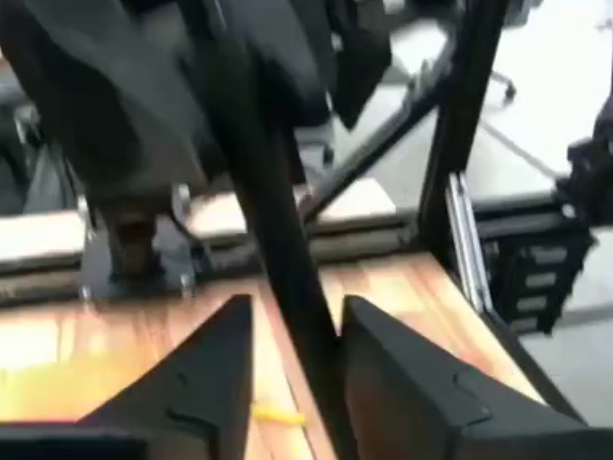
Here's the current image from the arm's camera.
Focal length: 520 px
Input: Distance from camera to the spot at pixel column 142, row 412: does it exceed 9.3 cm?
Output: nope
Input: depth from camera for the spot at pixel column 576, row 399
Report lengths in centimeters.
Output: 151.0 cm, roughly.
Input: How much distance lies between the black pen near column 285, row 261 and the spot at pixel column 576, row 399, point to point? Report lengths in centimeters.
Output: It's about 166.2 cm.
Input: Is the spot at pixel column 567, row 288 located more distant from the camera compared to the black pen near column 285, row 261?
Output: yep
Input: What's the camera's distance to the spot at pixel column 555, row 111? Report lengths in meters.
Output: Looks like 3.237 m.
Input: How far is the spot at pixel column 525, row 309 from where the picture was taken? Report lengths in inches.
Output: Roughly 29.9 in.
